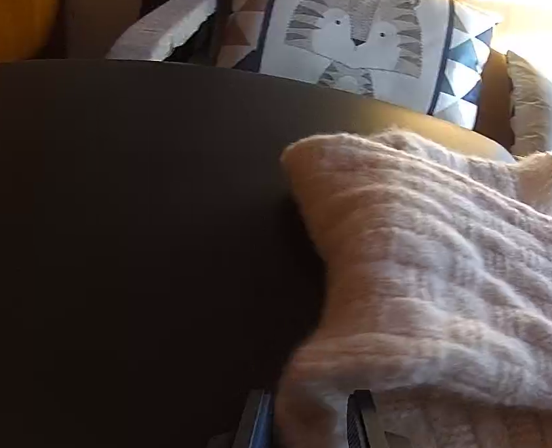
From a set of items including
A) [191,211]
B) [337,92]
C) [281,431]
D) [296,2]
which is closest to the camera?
[281,431]

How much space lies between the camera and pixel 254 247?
0.193 meters

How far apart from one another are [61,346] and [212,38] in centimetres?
72.8

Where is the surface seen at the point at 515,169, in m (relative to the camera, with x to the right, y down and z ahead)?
(0.164, -0.044, 0.245)

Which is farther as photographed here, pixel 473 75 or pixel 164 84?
pixel 473 75

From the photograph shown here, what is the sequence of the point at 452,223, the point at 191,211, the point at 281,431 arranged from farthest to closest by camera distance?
1. the point at 191,211
2. the point at 452,223
3. the point at 281,431

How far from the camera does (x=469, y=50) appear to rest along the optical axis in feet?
2.192

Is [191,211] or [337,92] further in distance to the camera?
[337,92]

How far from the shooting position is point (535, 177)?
237 millimetres

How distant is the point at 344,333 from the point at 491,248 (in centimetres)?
8.3

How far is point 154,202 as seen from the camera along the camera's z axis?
206 millimetres

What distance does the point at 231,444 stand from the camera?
0.280ft

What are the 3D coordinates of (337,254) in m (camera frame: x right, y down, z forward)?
(0.024, 0.012, 0.154)

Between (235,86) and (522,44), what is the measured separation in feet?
2.546

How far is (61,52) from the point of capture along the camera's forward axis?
3.468ft

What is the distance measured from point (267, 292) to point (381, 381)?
0.074 metres

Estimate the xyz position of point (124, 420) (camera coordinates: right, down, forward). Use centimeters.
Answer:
(-5.4, 6.6, 12.1)

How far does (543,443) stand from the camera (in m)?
0.117

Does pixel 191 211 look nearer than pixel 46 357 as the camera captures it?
No

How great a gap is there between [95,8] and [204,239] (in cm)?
113.6

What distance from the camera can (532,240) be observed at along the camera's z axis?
170 mm

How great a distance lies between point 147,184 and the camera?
0.216 metres

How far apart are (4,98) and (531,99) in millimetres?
873
